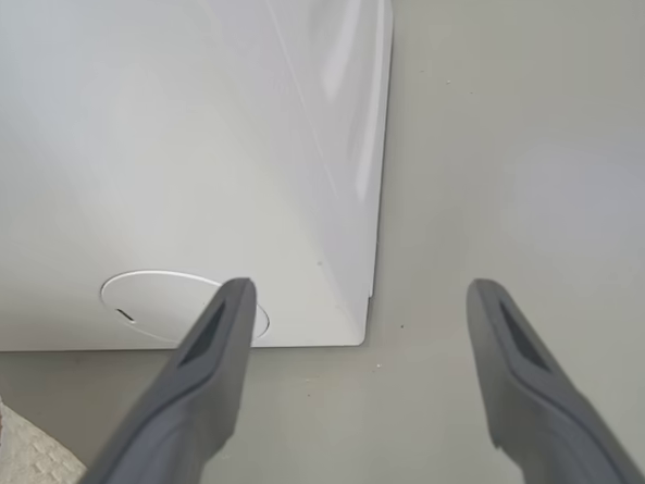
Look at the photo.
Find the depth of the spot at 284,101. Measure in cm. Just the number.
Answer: 22.4
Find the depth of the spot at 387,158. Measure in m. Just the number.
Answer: 0.478
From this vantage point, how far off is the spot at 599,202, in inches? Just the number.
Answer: 15.6
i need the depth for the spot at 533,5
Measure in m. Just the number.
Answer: 0.550
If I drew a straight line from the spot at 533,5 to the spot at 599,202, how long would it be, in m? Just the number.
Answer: 0.273
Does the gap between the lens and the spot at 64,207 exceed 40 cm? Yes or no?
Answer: no
